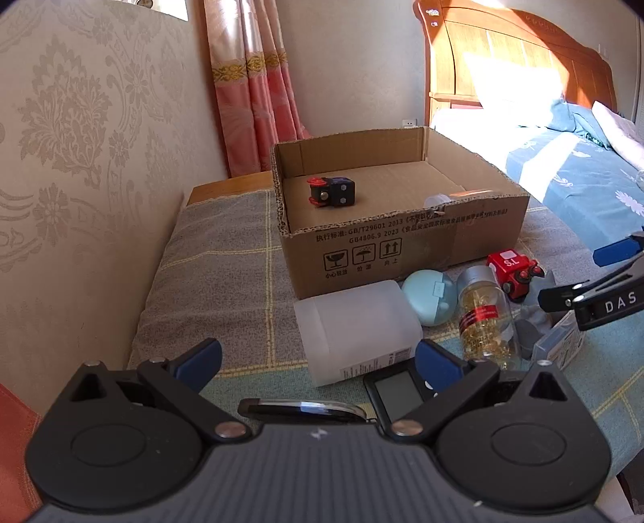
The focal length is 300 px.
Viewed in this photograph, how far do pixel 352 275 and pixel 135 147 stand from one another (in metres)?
0.32

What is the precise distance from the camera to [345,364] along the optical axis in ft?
0.63

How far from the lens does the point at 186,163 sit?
52.1 centimetres

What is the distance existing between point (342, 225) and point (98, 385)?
0.19 metres

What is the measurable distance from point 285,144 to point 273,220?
0.12 m

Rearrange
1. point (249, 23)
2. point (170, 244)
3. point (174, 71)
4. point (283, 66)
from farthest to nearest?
1. point (283, 66)
2. point (249, 23)
3. point (174, 71)
4. point (170, 244)

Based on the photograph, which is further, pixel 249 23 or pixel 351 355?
pixel 249 23

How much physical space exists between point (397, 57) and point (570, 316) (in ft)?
4.92

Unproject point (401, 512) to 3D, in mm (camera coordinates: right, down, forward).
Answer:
(14, 40, 36)

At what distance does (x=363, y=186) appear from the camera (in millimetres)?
397

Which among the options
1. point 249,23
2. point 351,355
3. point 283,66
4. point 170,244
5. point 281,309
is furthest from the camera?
point 283,66

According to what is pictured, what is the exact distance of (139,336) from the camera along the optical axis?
25.1 centimetres

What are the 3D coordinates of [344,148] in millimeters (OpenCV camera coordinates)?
(40, -184, 431)

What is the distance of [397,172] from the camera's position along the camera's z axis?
43.1cm

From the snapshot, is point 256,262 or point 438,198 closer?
point 438,198

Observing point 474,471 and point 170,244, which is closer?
point 474,471

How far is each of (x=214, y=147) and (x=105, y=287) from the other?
648 millimetres

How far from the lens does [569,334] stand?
0.16 metres

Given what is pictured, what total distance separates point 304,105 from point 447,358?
1.45 meters

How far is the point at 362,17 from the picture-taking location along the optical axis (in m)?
1.03

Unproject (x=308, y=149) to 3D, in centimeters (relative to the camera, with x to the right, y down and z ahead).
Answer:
(-1.3, -17.9, 42.2)

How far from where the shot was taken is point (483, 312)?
19.4 centimetres

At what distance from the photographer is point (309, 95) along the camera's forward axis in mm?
1264
